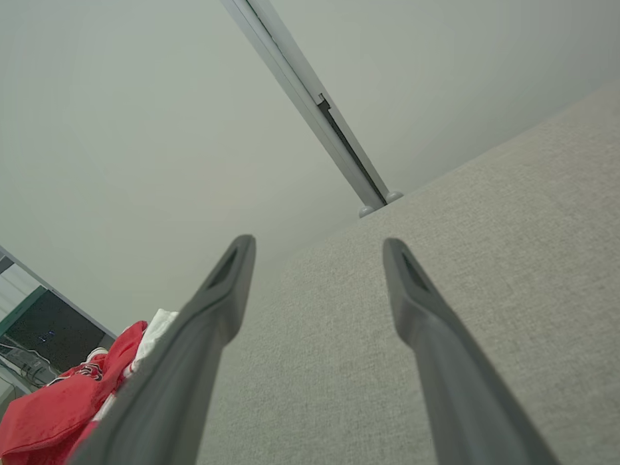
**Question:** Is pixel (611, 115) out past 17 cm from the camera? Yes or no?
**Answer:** Yes.

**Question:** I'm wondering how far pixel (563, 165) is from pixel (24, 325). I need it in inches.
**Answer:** 92.2 in.

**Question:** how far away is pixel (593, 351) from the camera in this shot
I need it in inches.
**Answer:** 6.2 in.

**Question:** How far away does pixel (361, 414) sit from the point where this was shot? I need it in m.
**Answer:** 0.212 m.

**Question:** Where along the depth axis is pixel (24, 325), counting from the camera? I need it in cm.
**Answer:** 173.1 cm.

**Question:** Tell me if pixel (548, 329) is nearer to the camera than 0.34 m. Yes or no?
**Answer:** Yes.

